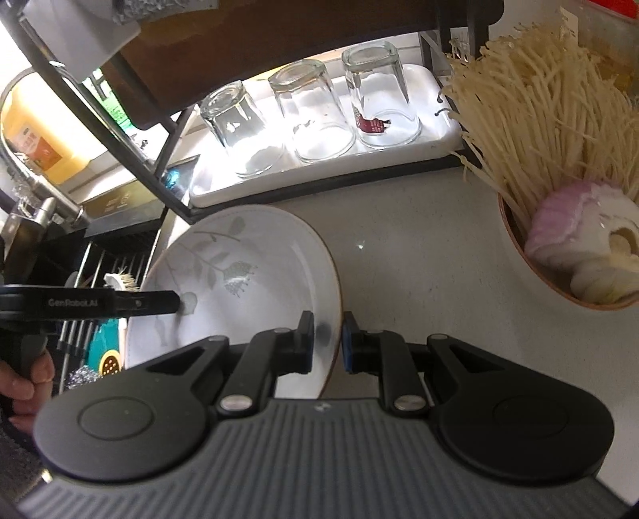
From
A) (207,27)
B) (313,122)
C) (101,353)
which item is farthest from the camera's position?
(101,353)

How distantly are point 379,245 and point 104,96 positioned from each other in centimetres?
36.5

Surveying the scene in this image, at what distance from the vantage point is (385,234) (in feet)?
0.735

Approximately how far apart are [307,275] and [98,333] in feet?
1.471

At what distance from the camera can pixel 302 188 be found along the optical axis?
10.37 inches

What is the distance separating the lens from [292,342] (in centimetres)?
10.2

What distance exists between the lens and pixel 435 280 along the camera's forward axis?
0.639ft

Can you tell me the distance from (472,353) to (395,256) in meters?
0.139

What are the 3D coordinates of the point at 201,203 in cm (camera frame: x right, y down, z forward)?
(-12.8, -4.6, 28.9)

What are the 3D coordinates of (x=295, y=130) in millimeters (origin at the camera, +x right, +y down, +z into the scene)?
(-30, -122, 293)

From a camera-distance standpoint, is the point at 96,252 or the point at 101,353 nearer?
the point at 101,353

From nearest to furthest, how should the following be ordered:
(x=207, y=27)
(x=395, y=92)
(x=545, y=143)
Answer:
(x=545, y=143), (x=207, y=27), (x=395, y=92)

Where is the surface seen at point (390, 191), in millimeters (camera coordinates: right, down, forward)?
(55, -47, 243)

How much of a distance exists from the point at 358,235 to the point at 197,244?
0.405 ft

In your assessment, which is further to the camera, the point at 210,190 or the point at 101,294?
the point at 210,190

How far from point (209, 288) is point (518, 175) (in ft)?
0.684

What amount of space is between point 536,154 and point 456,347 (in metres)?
0.106

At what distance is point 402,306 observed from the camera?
0.194 meters

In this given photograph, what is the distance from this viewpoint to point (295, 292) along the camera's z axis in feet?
0.570

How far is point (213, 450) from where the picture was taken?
0.135 feet

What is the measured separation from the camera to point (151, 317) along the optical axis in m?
0.191

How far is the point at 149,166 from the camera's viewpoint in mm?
249

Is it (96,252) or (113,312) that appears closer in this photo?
(113,312)
